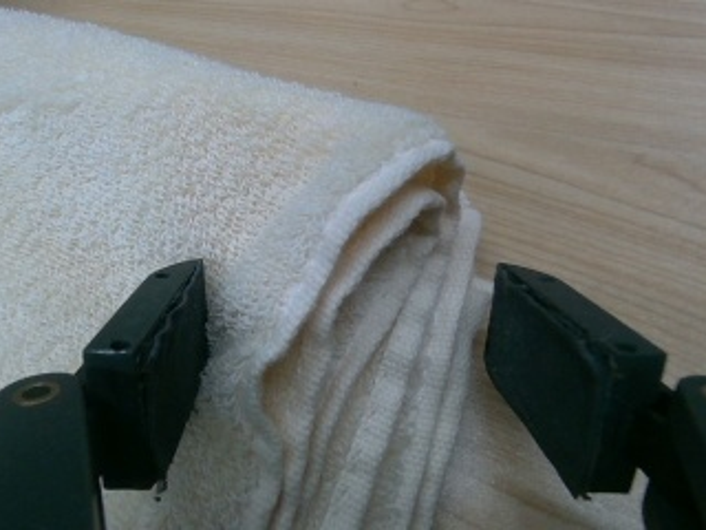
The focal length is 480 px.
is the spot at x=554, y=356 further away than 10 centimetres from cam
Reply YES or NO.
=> NO
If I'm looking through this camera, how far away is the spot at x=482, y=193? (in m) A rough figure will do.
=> Close to 0.14 metres.
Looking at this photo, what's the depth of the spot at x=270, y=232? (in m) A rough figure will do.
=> Roughly 0.08 metres from the viewpoint.
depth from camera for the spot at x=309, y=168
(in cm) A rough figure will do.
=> The depth is 8 centimetres.
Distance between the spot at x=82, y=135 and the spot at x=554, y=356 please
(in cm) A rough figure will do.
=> Roughly 10 centimetres in a straight line.
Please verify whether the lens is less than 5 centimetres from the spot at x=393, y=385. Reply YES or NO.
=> NO
